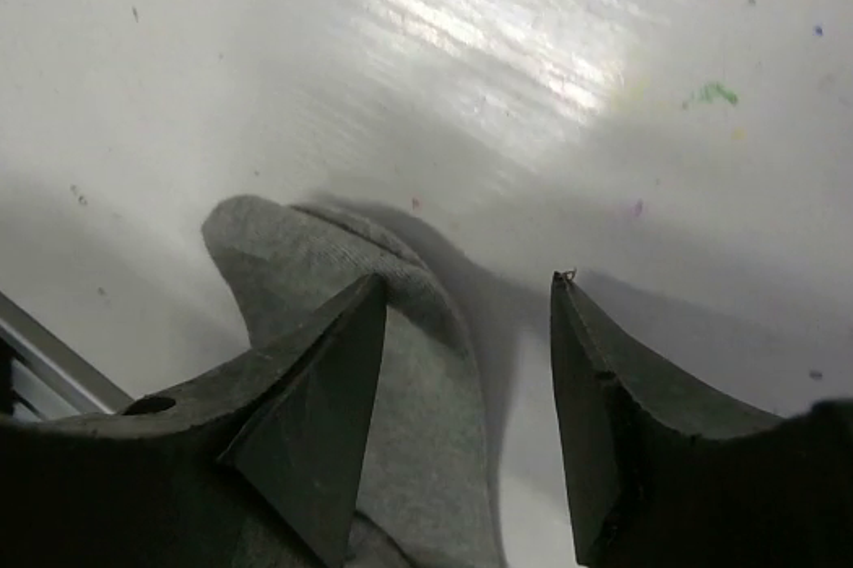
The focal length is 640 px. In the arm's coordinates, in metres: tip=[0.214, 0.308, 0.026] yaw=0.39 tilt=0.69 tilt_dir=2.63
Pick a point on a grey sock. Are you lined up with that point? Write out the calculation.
Grey sock: pixel (285, 258)
Where the gripper would land if it went straight down: (495, 268)
Error right in the image ≈ -0.063 m
Error up in the image ≈ -0.006 m
Image right, in the arm's axes = (cos(yaw), sin(yaw)) = (cos(0.39), sin(0.39)) = (0.925, 0.380)
Image up, in the arm's axes = (-sin(yaw), cos(yaw)) = (-0.380, 0.925)
Move = error right × image right + error up × image up = -0.063 × (0.925, 0.380) + (-0.006) × (-0.380, 0.925) = (-0.056, -0.029) m
New position = tip + move = (0.214, 0.308) + (-0.056, -0.029) = (0.158, 0.279) m
Length of the move = √((-0.056)² + (-0.029)²) = 0.063 m
Lined up (within 0.02 m)? 0.063 ≥ 0.02, so no
